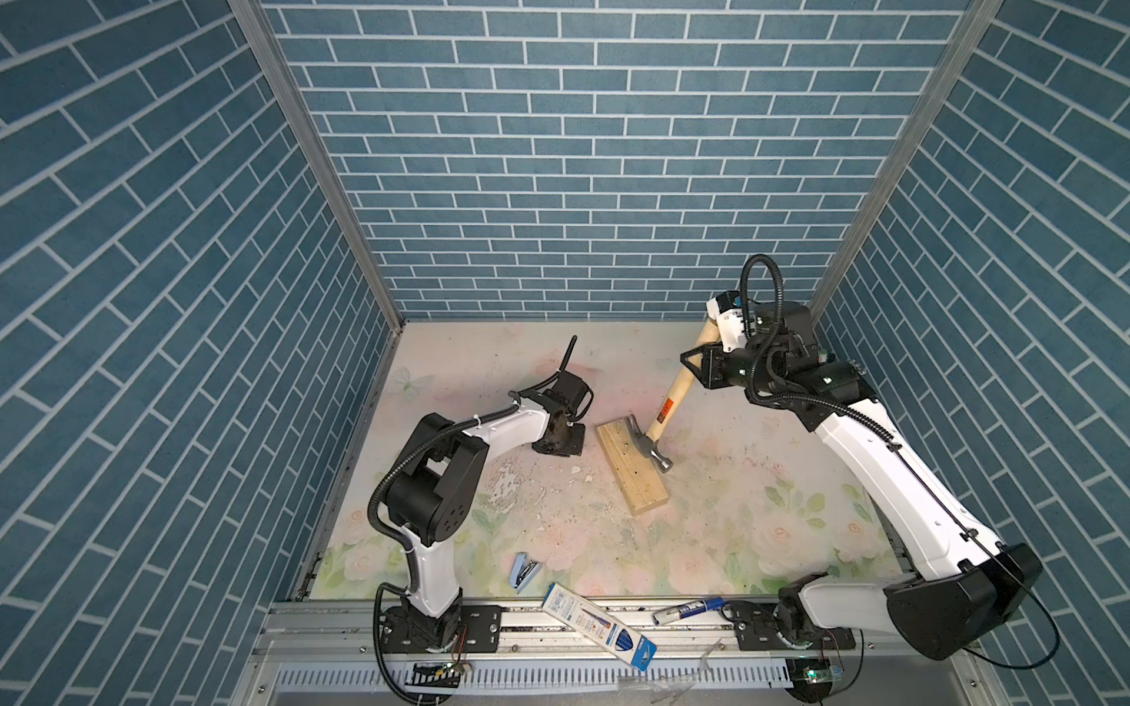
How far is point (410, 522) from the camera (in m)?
0.51
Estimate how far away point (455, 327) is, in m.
1.23
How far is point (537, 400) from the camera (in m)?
0.70
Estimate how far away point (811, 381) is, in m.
0.51
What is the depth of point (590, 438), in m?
1.00
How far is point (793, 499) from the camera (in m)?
0.91
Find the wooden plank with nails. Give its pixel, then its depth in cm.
(639, 476), 89.8 cm
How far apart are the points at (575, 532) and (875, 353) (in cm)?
78.8
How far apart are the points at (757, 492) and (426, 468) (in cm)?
69.0
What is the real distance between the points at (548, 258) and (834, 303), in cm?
78.0
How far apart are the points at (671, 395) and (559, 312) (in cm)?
56.3
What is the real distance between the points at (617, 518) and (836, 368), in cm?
53.0
